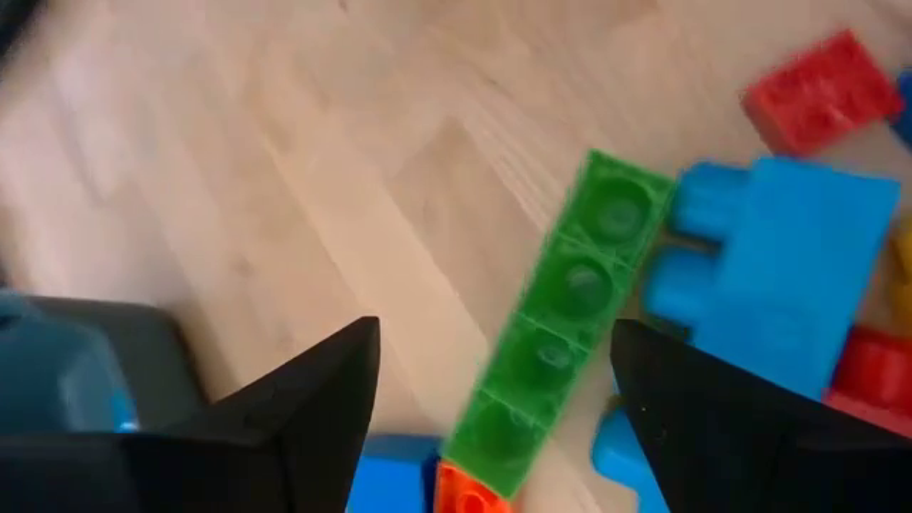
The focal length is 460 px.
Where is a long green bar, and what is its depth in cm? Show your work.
Position in the image: (572, 328)
Endpoints: (480, 484), (637, 167)
Size in the image = √((637 - 480)² + (484 - 167)²) = 354 px
Real size ≈ 12.7 cm
Depth = focal length · real size / size in the image = 460 · 12.7 / 354 = 16.5 cm
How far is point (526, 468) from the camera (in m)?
0.17
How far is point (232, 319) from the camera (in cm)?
27.0
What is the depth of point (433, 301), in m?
0.22
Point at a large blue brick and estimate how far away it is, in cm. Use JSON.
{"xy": [798, 257], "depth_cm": 14.0}
